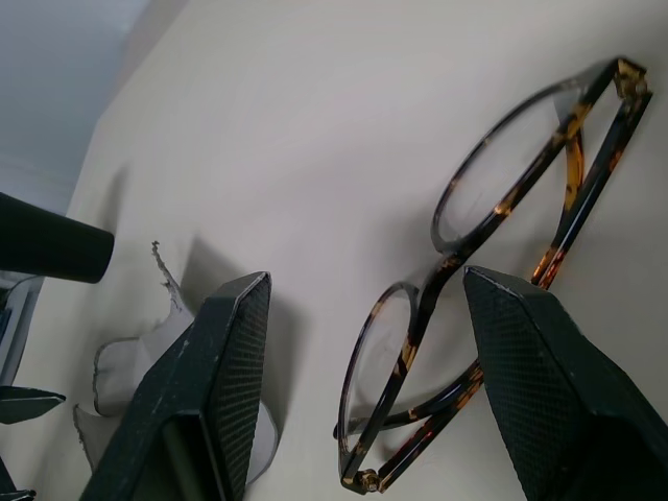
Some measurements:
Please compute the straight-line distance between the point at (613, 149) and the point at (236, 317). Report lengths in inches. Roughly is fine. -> The distance is about 4 in.
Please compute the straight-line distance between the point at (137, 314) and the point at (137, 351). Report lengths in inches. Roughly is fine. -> The distance is about 2 in.
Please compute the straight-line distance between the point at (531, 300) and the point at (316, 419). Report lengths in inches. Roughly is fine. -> The distance is about 4 in.
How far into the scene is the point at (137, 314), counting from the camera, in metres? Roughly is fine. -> About 0.33 m from the camera.
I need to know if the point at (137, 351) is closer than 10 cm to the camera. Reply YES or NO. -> NO.
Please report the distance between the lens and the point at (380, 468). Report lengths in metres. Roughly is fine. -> Estimated at 0.12 m.
